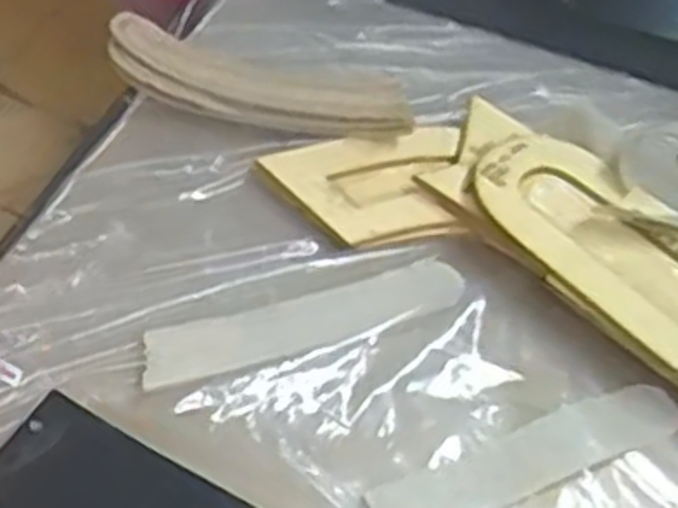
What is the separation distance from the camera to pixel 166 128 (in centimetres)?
50.1

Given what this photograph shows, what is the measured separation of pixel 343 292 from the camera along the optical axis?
0.456m

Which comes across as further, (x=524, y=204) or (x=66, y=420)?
(x=524, y=204)

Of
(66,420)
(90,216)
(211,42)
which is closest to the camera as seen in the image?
(66,420)

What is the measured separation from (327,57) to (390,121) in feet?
0.226

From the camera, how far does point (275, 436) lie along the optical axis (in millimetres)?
405

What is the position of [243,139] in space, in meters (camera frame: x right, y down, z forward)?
(-0.047, -0.054, 0.502)

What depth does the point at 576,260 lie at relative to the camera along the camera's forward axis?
1.547 ft

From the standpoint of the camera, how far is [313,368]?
42.1 centimetres

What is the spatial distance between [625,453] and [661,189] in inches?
5.18

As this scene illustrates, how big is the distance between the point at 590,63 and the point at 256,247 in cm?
22.1

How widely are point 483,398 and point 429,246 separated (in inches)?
3.13

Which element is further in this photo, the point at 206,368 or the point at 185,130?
the point at 185,130

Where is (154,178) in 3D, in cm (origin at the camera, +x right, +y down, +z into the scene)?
(-8.6, -3.5, 48.3)

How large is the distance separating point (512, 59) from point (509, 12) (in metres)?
0.035

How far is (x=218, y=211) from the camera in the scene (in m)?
0.474

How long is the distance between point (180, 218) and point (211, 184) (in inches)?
1.02

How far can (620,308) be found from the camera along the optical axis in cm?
45.2

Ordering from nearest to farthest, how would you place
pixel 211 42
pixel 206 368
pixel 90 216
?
pixel 206 368 → pixel 90 216 → pixel 211 42

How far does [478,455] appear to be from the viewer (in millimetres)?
416

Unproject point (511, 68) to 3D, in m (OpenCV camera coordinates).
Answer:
(0.085, -0.095, 0.578)

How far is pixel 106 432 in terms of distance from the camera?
1.213ft

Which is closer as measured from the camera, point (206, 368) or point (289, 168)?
point (206, 368)
